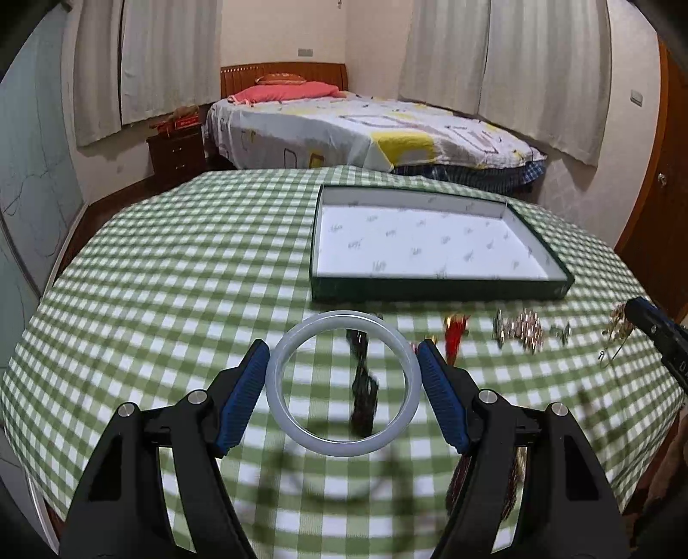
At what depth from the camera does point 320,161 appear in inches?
28.86

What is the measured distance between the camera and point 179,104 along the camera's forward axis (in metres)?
1.540

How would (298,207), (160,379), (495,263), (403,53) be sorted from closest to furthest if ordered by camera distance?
(160,379) < (495,263) < (298,207) < (403,53)

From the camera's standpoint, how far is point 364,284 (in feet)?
0.773

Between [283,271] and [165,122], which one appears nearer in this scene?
[283,271]

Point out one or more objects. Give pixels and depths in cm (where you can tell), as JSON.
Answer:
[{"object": "bed", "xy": [365, 128], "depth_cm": 61.2}, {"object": "pale translucent bangle", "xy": [275, 379]}, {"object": "shallow green tray", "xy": [438, 289], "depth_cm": 24.3}, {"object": "gold chain", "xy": [617, 322]}]

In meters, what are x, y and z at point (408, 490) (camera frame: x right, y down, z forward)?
(0.042, 0.139, 0.127)

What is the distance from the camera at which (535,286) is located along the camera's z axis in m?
0.244

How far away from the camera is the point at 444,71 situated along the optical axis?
4.600 ft

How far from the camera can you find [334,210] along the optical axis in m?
0.388

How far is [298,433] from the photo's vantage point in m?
0.092

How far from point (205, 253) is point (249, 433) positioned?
0.233 metres

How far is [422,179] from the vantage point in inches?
22.86

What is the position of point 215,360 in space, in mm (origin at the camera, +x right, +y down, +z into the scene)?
(-108, 70, 196)

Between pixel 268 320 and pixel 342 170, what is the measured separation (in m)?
0.417

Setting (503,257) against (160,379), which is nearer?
(160,379)

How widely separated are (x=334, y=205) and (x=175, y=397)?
0.335 meters

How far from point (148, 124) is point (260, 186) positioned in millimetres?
2128
